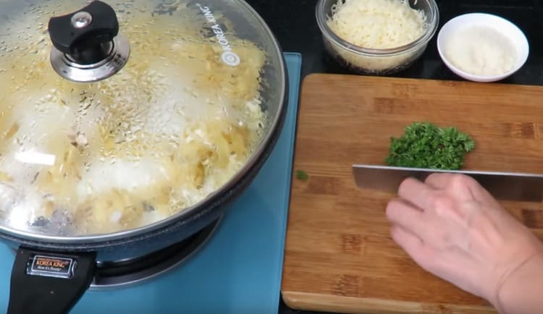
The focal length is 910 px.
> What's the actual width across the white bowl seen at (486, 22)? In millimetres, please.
95 millimetres
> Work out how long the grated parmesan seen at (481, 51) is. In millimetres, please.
72 millimetres
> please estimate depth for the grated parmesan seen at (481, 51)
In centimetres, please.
92.4 centimetres
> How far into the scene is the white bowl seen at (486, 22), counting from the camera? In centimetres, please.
94.7 centimetres
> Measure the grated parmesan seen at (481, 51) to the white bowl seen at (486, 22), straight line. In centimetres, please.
4.1 centimetres
